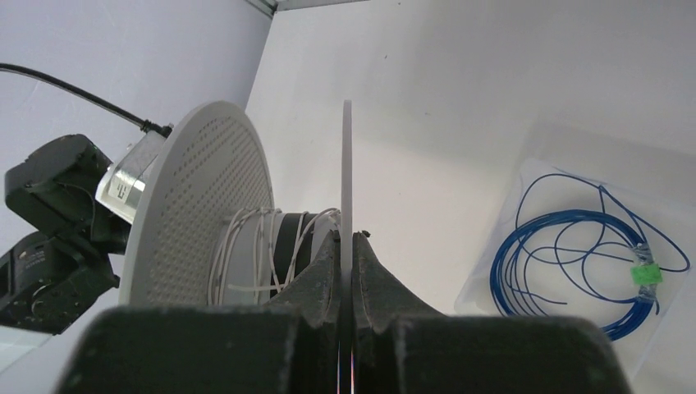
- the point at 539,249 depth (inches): 14
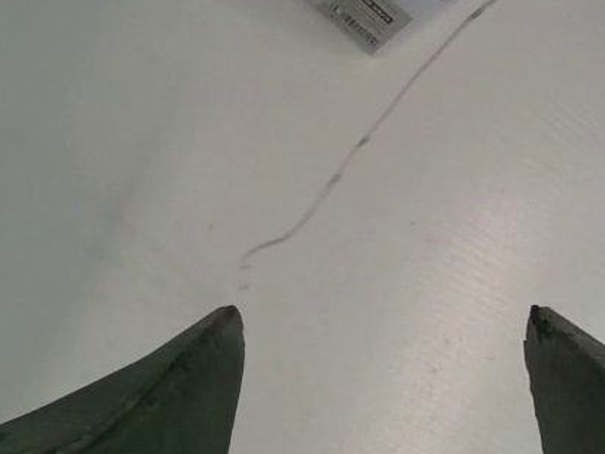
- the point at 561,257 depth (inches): 12
